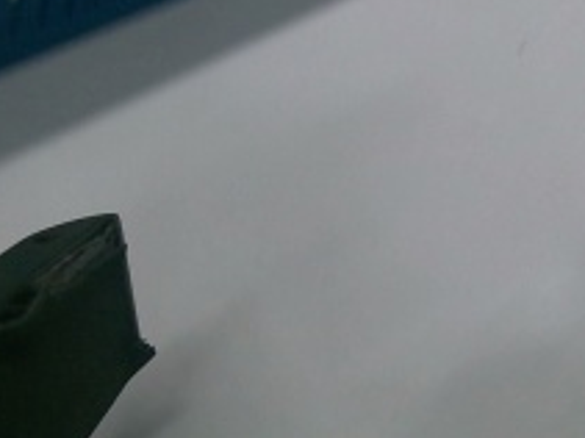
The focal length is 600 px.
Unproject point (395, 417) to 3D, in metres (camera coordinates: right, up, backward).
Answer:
(0.018, -0.035, -0.103)

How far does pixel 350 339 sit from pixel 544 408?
3.8 centimetres

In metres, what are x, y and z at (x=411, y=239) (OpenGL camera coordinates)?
(0.025, -0.004, -0.121)

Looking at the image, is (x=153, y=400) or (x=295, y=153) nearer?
(x=153, y=400)

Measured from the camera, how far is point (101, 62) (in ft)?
0.496

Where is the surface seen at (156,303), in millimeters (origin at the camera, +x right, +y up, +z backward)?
(-25, -16, -118)

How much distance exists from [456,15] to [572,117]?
4.2 centimetres

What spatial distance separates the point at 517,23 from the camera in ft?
0.499

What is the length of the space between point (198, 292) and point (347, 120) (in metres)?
0.051

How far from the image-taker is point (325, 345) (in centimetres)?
11.1

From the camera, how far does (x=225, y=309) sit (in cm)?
11.7

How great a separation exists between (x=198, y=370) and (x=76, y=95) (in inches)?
2.84

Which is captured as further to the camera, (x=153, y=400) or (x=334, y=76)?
(x=334, y=76)

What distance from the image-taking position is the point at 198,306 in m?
0.117

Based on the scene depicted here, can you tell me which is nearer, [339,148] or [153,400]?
[153,400]

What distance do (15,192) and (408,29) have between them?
3.84 inches

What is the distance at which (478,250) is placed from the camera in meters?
0.119

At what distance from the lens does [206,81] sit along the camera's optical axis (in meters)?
0.147

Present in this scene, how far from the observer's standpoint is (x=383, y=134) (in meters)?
0.136

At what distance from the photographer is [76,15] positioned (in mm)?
150

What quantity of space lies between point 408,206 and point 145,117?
6.2 cm
